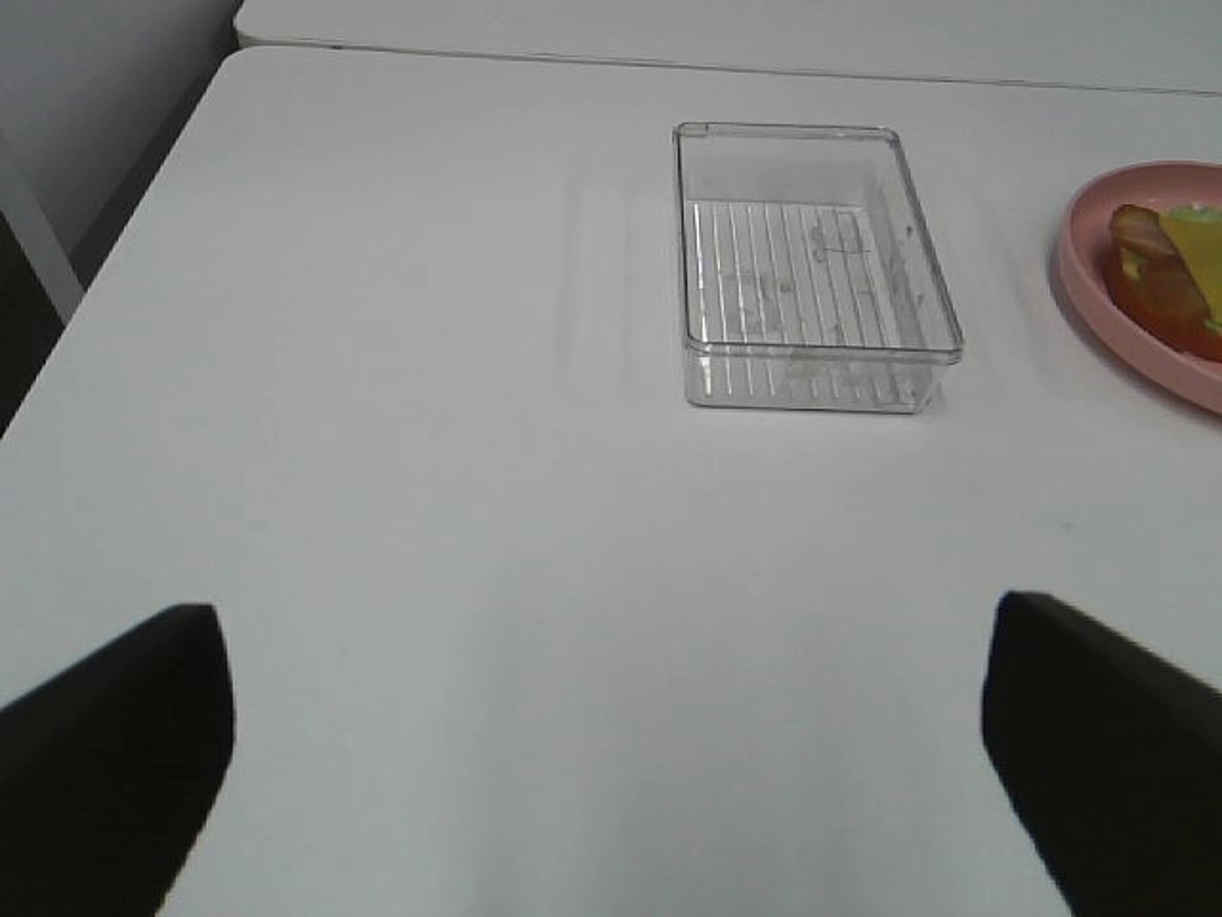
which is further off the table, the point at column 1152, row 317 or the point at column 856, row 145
The point at column 856, row 145.
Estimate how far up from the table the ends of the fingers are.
9.4 inches.
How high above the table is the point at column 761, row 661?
0.0 inches.
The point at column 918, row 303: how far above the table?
1.0 inches.
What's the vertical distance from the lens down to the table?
13.8 inches.
